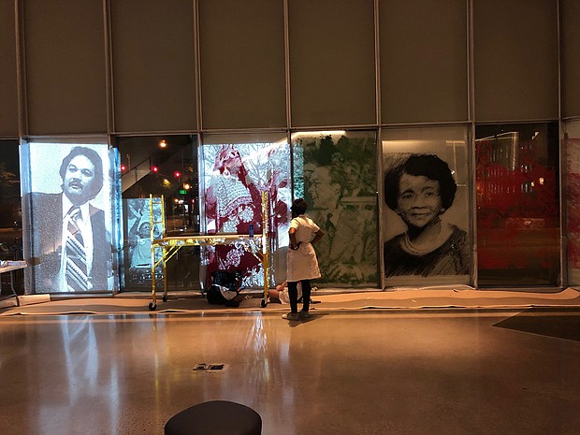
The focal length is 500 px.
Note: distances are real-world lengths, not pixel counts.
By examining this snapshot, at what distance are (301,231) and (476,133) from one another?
3.88 m

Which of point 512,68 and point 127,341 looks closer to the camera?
point 127,341

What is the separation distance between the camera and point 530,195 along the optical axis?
8422 millimetres

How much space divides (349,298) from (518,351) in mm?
3176

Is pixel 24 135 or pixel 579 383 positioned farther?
pixel 24 135

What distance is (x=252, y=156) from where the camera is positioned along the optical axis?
8633 mm

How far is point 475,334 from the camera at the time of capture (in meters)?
5.82

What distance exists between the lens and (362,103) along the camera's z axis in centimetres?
845

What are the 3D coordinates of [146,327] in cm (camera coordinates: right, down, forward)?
(-187, 144, 650)

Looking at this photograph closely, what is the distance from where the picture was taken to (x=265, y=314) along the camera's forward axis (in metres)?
7.06

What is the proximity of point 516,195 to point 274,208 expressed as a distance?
4.12m

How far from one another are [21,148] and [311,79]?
5.15 metres

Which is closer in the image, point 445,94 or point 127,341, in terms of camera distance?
point 127,341

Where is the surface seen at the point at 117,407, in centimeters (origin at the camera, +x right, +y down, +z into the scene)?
(-139, 153, 402)

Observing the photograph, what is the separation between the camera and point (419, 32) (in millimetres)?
8391

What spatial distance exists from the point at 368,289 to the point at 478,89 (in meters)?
3.86

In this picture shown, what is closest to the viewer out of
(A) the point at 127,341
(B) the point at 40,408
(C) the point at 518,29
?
(B) the point at 40,408

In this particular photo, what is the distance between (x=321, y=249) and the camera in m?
8.57

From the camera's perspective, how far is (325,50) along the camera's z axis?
8.45 m

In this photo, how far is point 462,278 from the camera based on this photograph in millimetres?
8523

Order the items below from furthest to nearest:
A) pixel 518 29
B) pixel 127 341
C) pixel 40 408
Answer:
pixel 518 29
pixel 127 341
pixel 40 408

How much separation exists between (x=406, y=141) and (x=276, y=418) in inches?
234

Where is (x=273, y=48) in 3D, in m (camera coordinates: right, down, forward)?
(-0.28, -2.88, 8.47)
